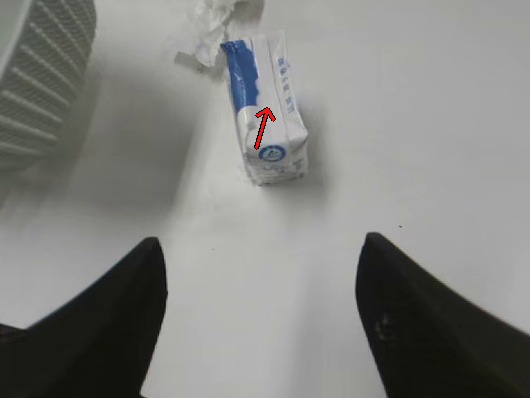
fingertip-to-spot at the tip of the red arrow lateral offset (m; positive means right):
0.004
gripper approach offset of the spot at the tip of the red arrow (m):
0.105
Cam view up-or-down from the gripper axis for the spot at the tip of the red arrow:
up
